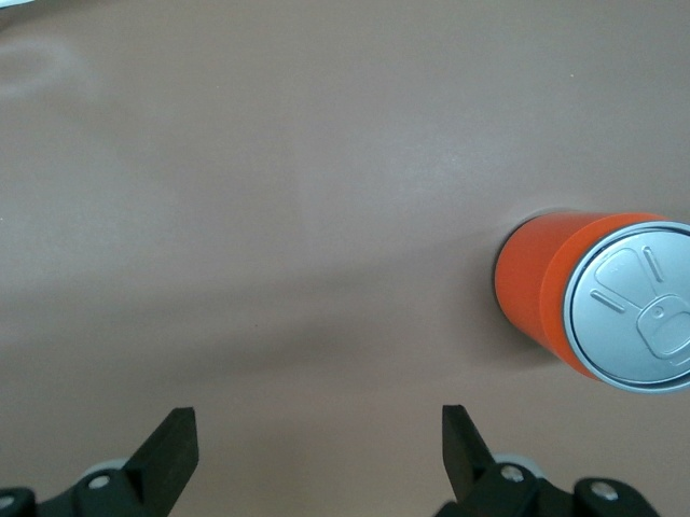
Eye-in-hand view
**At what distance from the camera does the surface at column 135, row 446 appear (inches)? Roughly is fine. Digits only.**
26

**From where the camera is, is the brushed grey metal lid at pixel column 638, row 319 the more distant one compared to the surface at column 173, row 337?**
no

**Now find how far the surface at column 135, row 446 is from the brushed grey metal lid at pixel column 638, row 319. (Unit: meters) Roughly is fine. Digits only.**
0.72

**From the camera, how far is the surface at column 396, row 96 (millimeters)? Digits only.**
574

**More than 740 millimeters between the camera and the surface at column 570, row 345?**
no

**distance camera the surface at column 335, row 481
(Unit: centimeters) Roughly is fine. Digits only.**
65

